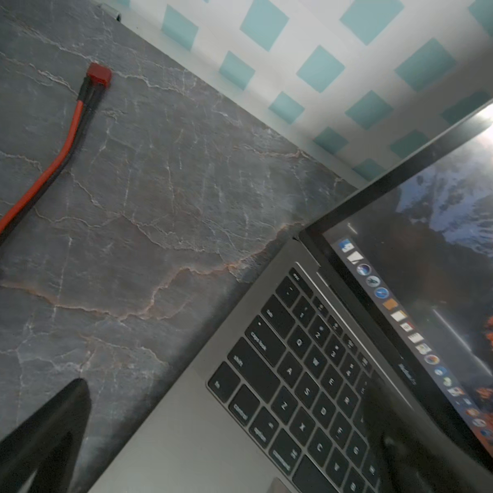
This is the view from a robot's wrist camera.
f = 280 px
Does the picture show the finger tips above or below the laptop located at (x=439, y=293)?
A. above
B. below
B
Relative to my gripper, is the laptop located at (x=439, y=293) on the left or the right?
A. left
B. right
B
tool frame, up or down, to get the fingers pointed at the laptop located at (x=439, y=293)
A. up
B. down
B
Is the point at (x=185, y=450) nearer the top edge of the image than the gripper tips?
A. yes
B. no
B
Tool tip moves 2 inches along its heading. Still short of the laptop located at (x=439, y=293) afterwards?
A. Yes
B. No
A
